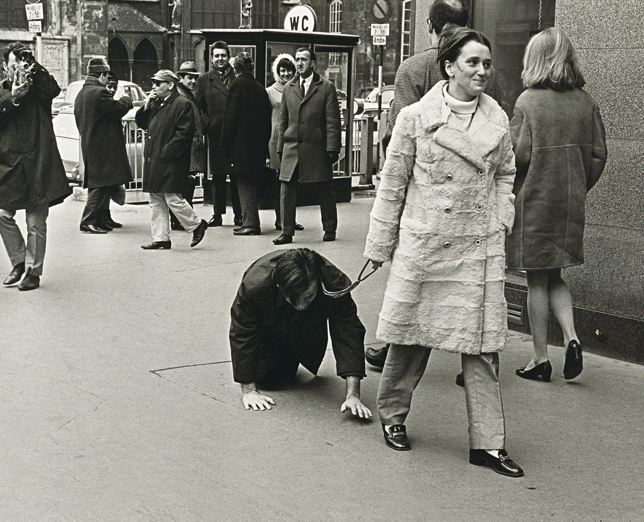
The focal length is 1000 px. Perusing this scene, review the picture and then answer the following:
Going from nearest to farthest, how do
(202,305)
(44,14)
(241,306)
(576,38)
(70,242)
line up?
1. (241,306)
2. (576,38)
3. (202,305)
4. (70,242)
5. (44,14)

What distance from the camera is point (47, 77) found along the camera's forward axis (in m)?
8.90

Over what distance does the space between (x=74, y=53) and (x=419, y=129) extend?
48486 mm

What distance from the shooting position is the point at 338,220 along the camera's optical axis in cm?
1364

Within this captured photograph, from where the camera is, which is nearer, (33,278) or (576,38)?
(576,38)

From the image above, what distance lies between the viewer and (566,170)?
6.03m

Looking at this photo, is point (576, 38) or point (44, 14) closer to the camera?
point (576, 38)

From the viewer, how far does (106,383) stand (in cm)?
605

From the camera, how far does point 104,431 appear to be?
5.16 m

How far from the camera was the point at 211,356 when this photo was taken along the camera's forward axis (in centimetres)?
673

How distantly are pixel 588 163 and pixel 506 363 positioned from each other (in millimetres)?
1427

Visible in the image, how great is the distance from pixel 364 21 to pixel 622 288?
157 ft

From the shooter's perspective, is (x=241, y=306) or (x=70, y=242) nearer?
(x=241, y=306)

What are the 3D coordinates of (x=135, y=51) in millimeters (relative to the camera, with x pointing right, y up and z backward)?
(-10682, 11940, -57154)

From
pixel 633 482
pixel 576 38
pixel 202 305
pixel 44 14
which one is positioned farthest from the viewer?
pixel 44 14

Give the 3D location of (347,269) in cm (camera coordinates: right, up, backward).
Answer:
(25, -8, -985)

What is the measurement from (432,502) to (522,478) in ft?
1.79

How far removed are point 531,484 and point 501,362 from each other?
2.17 m

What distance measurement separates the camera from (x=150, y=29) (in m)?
56.9

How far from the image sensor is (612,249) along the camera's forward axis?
6812 millimetres

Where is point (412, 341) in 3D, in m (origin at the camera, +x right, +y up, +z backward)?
(0.43, -0.38, -4.77)

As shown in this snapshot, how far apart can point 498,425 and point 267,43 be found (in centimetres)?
1058

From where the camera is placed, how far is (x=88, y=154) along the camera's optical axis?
39.5 feet
